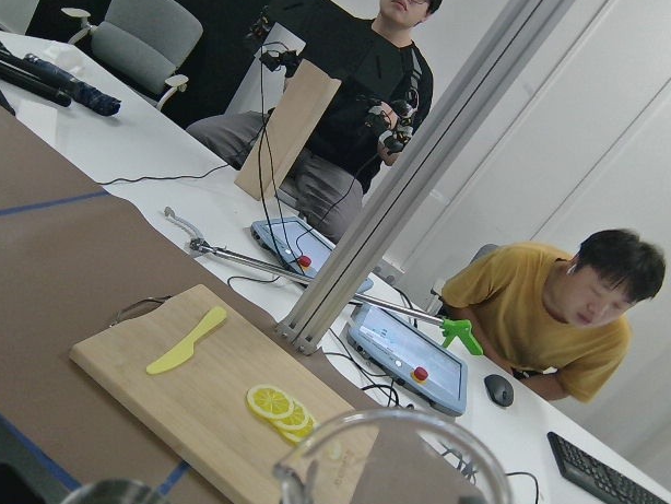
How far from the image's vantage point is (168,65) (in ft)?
8.29

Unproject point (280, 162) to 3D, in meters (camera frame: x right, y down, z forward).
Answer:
(-0.153, -0.248, 1.397)

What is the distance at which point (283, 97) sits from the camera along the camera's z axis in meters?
1.34

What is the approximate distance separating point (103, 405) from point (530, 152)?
2.31 m

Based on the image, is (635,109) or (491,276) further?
(635,109)

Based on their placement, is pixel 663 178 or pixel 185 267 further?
pixel 663 178

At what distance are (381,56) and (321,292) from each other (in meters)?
0.75

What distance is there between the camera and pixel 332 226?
1542 mm

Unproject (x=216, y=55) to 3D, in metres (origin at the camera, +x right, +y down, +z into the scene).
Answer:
(-0.600, -0.996, 2.553)

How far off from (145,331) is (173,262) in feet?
0.63

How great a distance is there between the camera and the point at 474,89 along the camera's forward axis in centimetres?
61.4

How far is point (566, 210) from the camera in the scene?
2.43 m

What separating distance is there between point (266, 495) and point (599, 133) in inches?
91.68

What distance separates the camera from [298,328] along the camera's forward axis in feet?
2.49

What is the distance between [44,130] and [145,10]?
1731 millimetres

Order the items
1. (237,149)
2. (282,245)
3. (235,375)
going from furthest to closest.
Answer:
(237,149)
(282,245)
(235,375)

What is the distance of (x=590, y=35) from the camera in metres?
2.21

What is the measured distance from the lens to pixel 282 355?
717 mm

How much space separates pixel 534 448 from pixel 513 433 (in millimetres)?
63

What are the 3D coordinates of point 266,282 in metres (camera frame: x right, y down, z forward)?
(-0.151, 0.067, 1.104)

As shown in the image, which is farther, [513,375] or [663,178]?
[663,178]

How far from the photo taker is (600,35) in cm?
219.6

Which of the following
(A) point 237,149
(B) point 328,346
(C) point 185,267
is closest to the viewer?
(C) point 185,267
